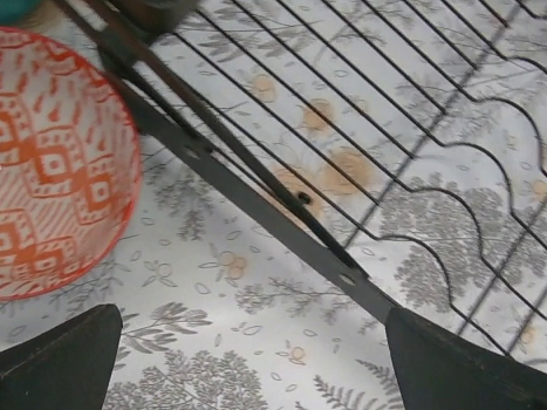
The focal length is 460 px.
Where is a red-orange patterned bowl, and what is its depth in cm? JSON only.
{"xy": [16, 151], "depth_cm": 23.6}
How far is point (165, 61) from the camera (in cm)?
26.3
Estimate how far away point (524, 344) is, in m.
0.312
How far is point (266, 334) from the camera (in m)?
0.276
